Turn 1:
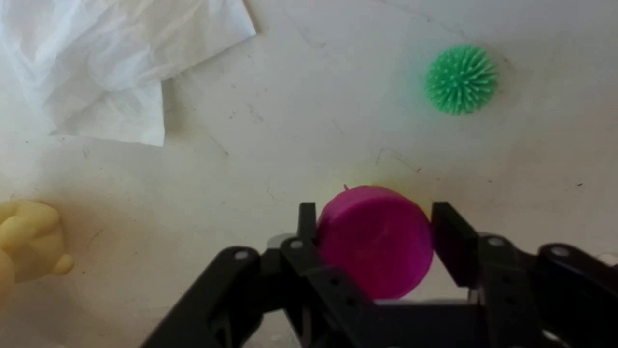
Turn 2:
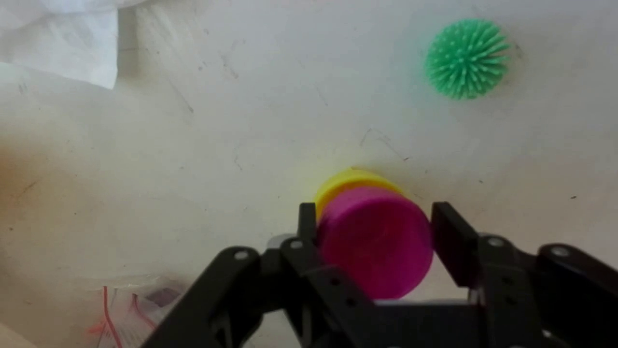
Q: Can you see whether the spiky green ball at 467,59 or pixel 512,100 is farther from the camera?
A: pixel 512,100
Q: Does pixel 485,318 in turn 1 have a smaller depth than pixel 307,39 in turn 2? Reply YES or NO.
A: YES
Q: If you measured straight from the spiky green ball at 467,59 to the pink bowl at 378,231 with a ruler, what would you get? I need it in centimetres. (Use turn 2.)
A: 9.5 cm
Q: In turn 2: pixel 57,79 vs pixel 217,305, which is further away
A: pixel 57,79
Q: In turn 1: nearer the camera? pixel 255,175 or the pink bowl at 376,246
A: the pink bowl at 376,246
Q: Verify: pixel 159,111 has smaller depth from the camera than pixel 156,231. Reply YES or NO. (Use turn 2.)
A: YES
